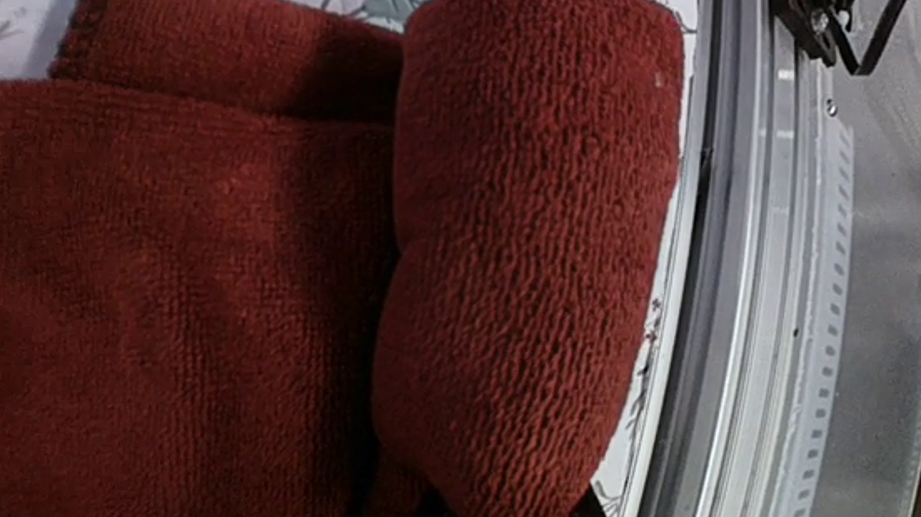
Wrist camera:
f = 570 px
Prompt: How far is the metal rail at x=781, y=312 laterally from where the fingertips are?
A: right by 117 mm
B: left by 117 mm
Response: A

Prompt: Along the approach direction, how far must the gripper still advance to reach the metal rail at x=781, y=312?
A: 119 mm
B: 514 mm
C: 316 mm
D: 194 mm
Response: A

